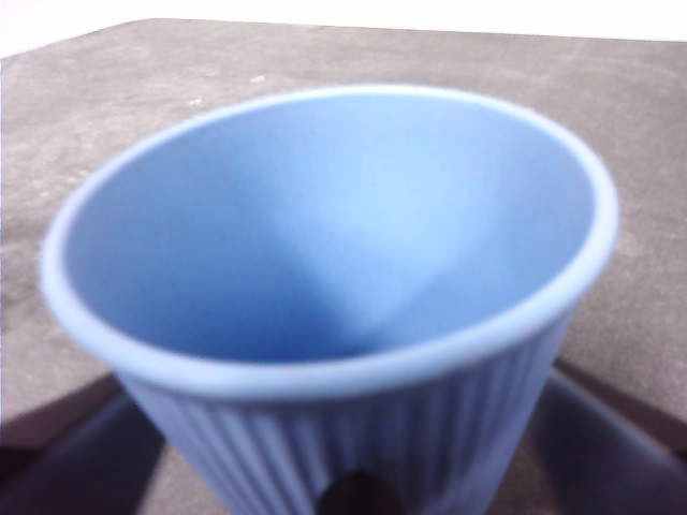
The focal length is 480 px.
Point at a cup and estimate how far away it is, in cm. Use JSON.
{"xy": [334, 311], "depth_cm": 13.0}
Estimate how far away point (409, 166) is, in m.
0.11
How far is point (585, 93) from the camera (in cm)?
36.5
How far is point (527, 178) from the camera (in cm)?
8.8
